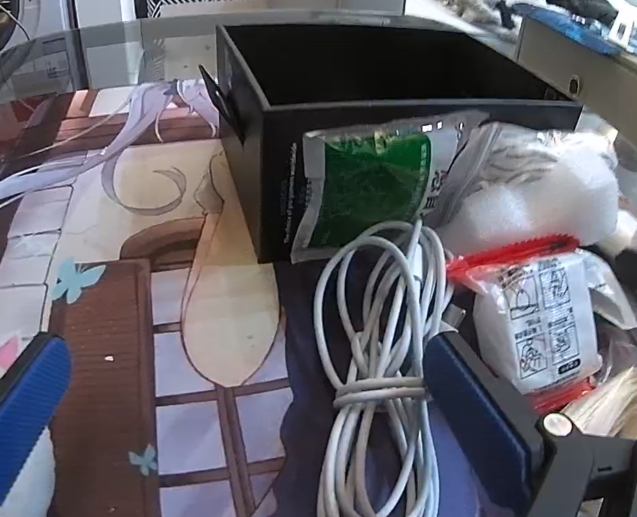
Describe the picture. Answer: A gripper with blue pads reaches over an illustrated mat towards a bundled cable, with an open box and several plastic packets behind it.
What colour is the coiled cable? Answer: The coiled cable is white.
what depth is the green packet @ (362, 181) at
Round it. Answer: Roughly 14 cm
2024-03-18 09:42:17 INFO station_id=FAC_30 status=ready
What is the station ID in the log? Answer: The station ID is FAC_30.
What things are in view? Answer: Open box, coiled cable, plastic packets, illustrated mat, gripper jaws
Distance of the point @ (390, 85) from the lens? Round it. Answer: Roughly 27 cm
